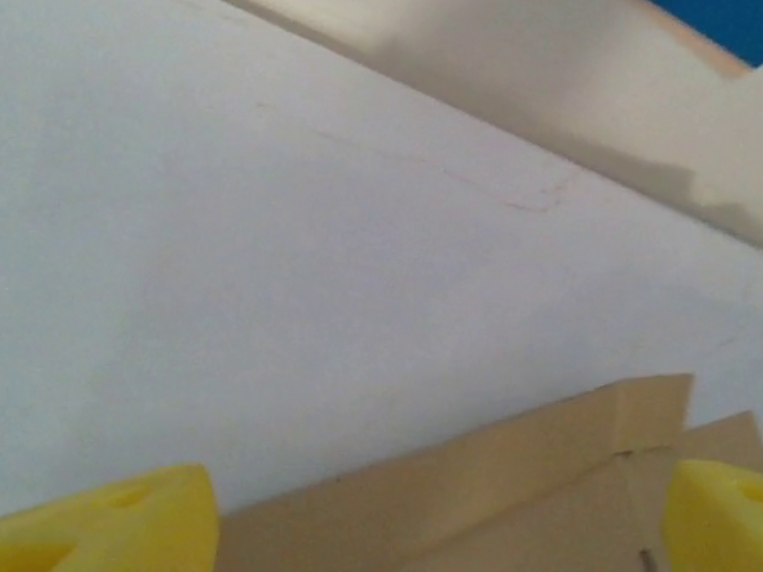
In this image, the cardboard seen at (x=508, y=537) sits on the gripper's right.
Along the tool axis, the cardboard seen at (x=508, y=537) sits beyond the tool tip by 160 millimetres.
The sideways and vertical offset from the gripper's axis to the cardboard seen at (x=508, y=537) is 36 millimetres to the right and 194 millimetres down.
